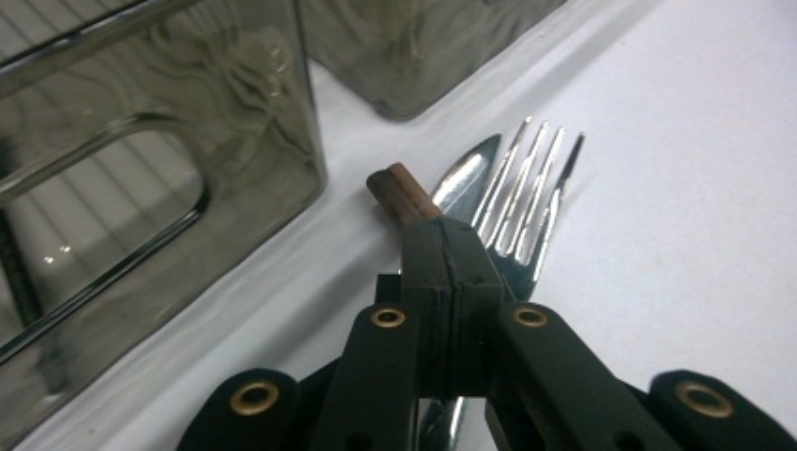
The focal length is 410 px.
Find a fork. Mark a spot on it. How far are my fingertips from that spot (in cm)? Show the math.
Where the fingertips would meet: pixel (433, 252), depth ≈ 11.4 cm
Fork: pixel (514, 228), depth ≈ 13.1 cm
Ahead = object depth - fingertip depth = 13.1 - 11.4 = 1.7 cm
Right of the fingertips ≈ 2.7 cm
Down from the fingertips ≈ -0.7 cm
Distance = √(ahead² + right² + down²) = √(1.7² + 2.7² + (-0.7)²) = 3.3 cm
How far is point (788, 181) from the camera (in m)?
0.145
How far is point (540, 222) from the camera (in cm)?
13.2
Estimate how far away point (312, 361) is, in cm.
11.1
